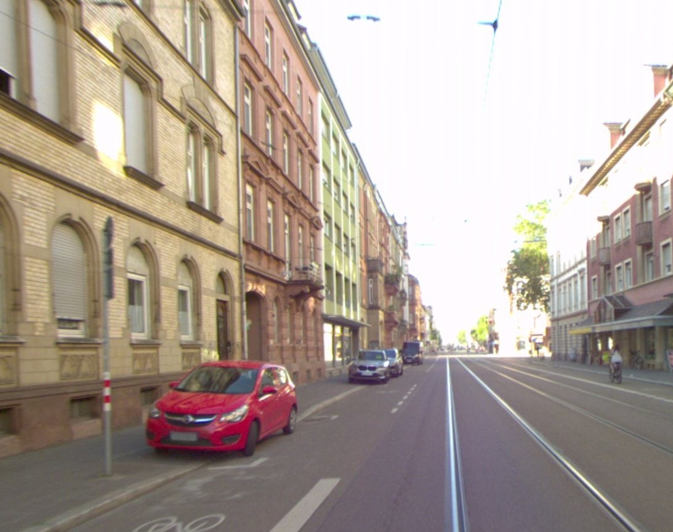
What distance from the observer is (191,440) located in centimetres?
850

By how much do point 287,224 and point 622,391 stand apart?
611 inches

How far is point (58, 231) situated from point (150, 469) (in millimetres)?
5004

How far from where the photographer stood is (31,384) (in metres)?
9.95

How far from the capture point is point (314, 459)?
8857 mm

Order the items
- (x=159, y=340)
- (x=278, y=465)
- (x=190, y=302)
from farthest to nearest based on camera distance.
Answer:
1. (x=190, y=302)
2. (x=159, y=340)
3. (x=278, y=465)

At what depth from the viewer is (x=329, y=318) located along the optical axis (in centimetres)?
3063

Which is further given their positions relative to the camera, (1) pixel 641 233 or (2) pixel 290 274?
(1) pixel 641 233

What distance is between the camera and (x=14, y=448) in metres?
9.31

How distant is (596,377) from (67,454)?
77.0ft

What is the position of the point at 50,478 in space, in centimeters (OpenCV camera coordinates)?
(-381, 296, 824)

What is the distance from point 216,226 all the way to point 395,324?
4531 centimetres

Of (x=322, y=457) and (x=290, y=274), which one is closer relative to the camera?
(x=322, y=457)

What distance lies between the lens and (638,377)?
23991 millimetres

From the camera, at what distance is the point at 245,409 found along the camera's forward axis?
29.8ft

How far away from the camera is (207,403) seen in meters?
9.18

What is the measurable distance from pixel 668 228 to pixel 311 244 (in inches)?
707

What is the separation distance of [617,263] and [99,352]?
107ft

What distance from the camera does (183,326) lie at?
15.9 metres

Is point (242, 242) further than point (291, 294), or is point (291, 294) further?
point (291, 294)

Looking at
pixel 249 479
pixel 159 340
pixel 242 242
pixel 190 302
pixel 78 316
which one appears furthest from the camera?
pixel 242 242

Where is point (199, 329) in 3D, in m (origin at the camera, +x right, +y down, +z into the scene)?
(-3.51, 1.82, 16.10)

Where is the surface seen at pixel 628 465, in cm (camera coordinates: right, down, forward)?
(400, 270, 677)
